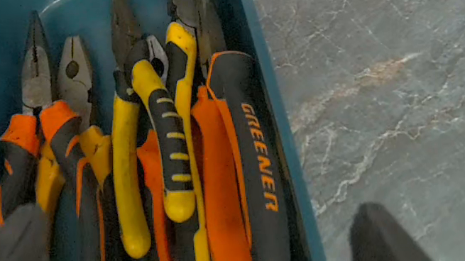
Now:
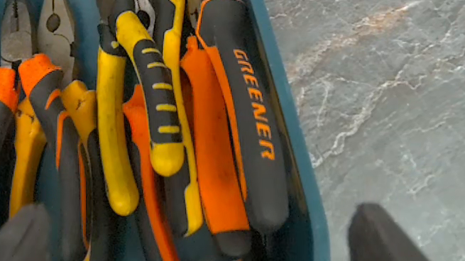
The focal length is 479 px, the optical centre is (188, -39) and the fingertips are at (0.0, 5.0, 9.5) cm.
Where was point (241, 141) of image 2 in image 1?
[247, 192]
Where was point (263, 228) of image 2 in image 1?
out of view
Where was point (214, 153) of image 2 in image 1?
[222, 201]
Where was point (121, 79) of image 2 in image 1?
[135, 124]
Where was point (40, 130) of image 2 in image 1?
[59, 173]
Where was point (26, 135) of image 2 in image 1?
[46, 179]
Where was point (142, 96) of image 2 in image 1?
[156, 143]
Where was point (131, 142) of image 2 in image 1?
[144, 186]
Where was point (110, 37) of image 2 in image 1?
[125, 84]
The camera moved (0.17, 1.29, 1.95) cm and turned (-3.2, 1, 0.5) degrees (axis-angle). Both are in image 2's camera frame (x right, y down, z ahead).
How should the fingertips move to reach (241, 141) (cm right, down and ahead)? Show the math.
Match in image 1: (247, 192)
Lens distortion: small, but non-square pixels can throw off triangulation
Depth ~ 17.7 cm
Right of the camera ~ 1.9 cm
Down from the camera ~ 6.2 cm
From the fingertips = (right, down, depth) - fingertips = (1.9, 6.2, 17.7) - (0.0, 5.0, 9.5) = (1.9, 1.2, 8.2) cm
Between the fingers? no
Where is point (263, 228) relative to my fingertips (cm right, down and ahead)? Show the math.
Match in image 1: out of view, so can't triangulate
Depth ~ 16.5 cm
Right of the camera ~ 2.6 cm
Down from the camera ~ 8.6 cm
From the fingertips = (right, down, depth) - fingertips = (2.6, 8.6, 16.5) - (0.0, 5.0, 9.5) = (2.6, 3.6, 7.0) cm
Between the fingers? no
